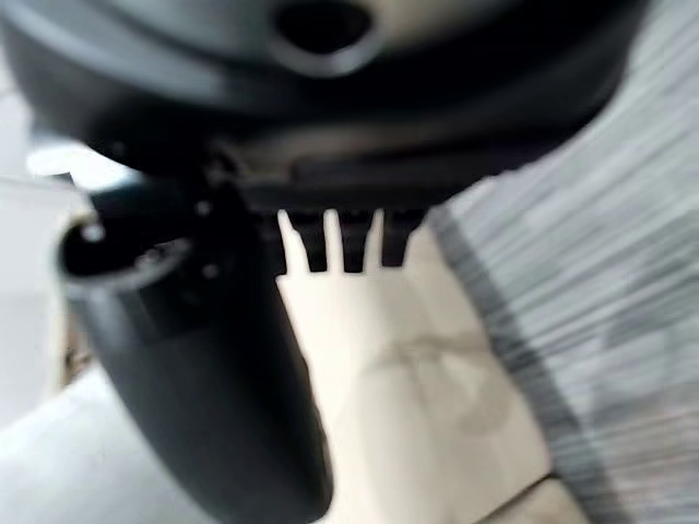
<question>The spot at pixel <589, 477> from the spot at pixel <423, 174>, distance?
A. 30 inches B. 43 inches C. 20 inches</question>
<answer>A.</answer>
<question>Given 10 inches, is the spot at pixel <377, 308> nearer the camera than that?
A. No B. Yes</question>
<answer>A.</answer>
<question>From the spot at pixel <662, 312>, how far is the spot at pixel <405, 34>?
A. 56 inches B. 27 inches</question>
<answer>B.</answer>
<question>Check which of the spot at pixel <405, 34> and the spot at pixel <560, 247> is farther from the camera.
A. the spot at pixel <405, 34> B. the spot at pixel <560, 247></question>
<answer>B.</answer>
